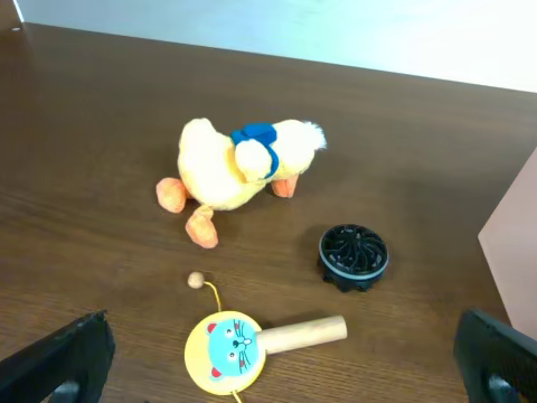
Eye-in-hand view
The TCP must translate sideways to align with the yellow plush duck, by 4.3 centimetres to the left.
Relative to where the gripper currently aims, the rattle lies 3.4 centimetres to the left and 10.4 centimetres down.
